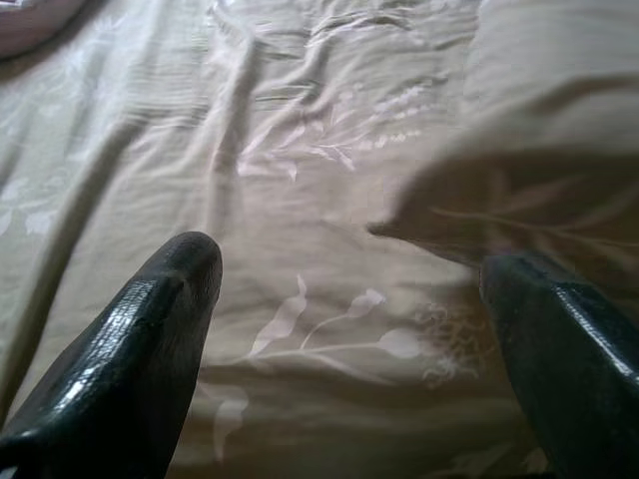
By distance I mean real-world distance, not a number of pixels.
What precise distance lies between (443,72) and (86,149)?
40.6cm

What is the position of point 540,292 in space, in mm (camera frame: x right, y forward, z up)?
(41, 76, -10)

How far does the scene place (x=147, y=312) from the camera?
0.065 m

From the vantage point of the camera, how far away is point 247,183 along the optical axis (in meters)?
0.379

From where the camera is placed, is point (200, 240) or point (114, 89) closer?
point (200, 240)

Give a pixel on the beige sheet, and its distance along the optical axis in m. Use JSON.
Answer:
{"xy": [299, 149], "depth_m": 0.402}

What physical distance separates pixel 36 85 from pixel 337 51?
397 millimetres

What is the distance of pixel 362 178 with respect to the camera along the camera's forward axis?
1.212 feet

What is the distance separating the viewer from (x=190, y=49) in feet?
1.762

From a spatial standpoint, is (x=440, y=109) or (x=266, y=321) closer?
(x=266, y=321)

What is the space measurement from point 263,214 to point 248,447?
0.183 m

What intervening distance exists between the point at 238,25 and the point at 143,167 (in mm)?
277

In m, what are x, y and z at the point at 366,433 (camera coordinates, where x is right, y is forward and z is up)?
(0.030, 0.272, -0.132)

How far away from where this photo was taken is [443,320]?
277mm

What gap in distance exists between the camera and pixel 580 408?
0.215 ft

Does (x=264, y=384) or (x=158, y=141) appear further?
(x=158, y=141)

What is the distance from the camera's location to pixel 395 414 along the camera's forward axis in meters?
0.269

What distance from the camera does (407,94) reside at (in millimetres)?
438
